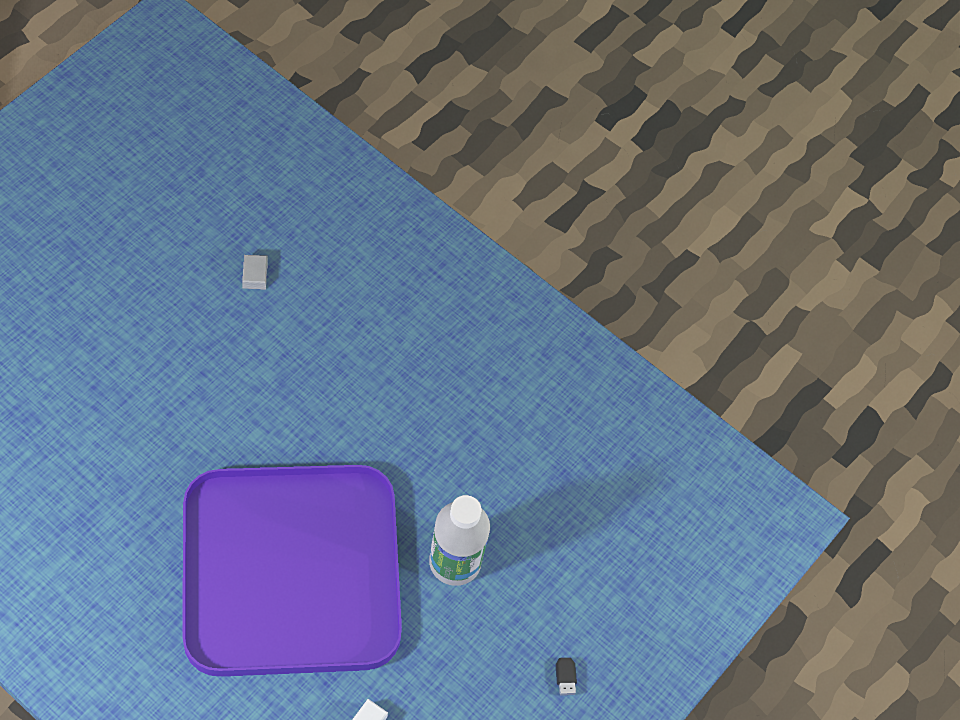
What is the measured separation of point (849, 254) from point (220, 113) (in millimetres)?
1394

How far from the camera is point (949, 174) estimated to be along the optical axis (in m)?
3.20

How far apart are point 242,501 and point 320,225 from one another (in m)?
0.36

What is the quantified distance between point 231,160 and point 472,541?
59.2 centimetres

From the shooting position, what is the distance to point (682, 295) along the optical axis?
3.03 m

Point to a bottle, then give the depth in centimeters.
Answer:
(459, 541), 174.9 centimeters

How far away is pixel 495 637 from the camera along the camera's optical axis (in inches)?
71.67

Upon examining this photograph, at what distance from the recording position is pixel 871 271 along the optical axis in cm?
308.4

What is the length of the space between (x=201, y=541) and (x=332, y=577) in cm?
14.3

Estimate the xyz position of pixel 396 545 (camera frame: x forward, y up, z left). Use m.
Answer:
(1.837, -0.194, 0.087)

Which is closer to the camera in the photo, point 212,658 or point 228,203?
point 212,658

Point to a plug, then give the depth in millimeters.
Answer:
(566, 675), 1796 millimeters

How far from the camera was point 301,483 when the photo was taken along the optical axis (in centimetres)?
187.8

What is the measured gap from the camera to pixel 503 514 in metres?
1.89

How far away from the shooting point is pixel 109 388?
6.275 ft

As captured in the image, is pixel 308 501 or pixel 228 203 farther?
pixel 228 203

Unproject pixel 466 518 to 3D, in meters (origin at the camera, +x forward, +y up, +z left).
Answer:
(1.727, -0.156, 0.013)

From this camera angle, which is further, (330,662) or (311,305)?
(311,305)

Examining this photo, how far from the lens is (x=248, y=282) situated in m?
1.97
